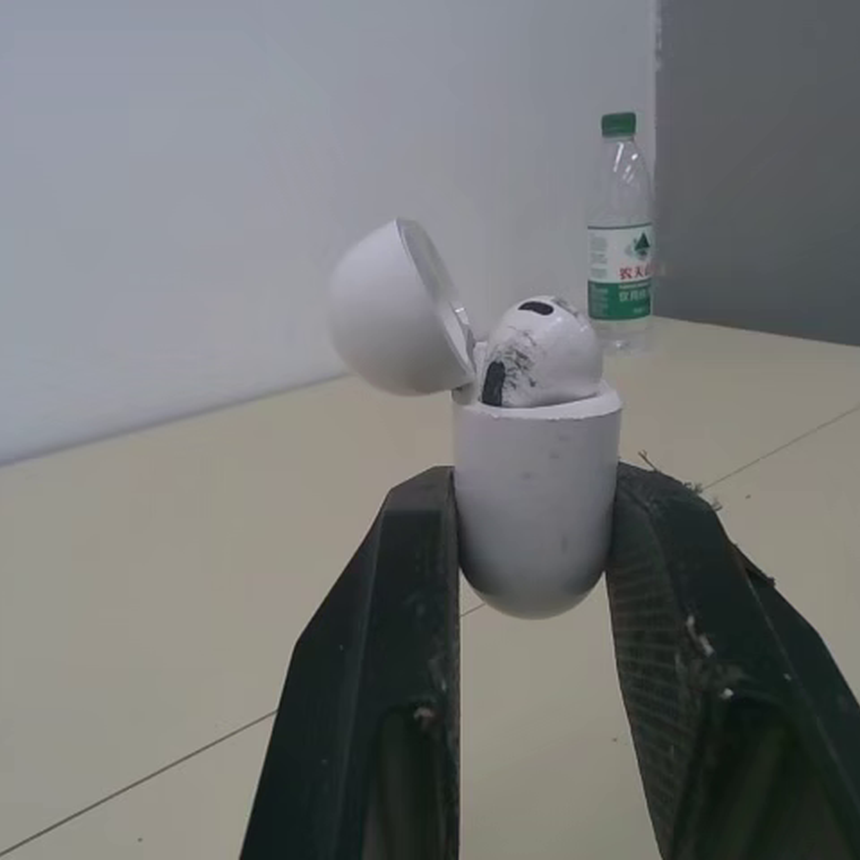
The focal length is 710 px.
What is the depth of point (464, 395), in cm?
8.3
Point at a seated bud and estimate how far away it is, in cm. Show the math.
Position in the image: (538, 352)
Endpoints: (484, 357), (600, 345)
Size in pixels = √((600 - 484)² + (357 - 345)²) = 117 px
Real size ≈ 1.4 cm
Distance from the camera = focal length · real size / size in pixels = 710 · 1.4 / 117 = 8.5 cm
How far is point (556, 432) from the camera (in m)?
0.078
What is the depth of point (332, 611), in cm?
6.8
